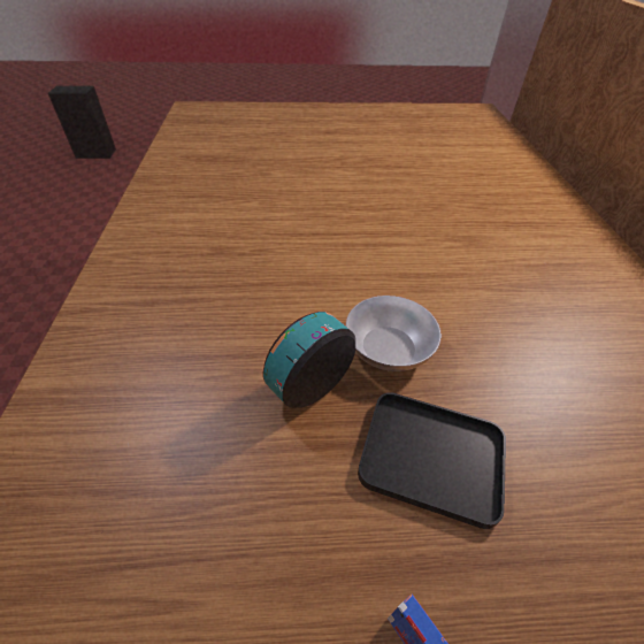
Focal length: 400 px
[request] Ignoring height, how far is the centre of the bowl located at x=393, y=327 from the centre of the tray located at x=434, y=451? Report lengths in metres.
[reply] about 0.12 m
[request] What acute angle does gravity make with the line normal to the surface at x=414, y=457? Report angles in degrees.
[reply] about 0°
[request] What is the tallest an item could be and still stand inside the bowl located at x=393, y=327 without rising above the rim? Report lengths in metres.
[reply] about 0.03 m
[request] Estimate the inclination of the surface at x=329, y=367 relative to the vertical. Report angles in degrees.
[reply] about 0°
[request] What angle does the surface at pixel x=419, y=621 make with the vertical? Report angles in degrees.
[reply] about 89°
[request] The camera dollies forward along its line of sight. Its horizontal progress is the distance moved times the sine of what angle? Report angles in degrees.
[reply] about 43°
